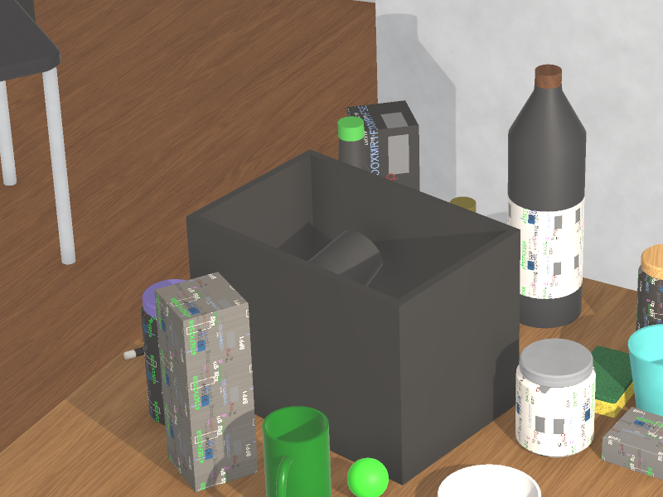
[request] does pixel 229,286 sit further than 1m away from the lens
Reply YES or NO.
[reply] YES
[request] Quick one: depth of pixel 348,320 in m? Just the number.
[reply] 2.36
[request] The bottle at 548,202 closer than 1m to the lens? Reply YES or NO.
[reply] NO
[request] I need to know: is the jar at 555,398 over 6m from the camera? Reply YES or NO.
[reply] NO
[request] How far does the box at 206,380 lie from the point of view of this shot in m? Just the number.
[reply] 2.35
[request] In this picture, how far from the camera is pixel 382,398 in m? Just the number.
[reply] 2.37
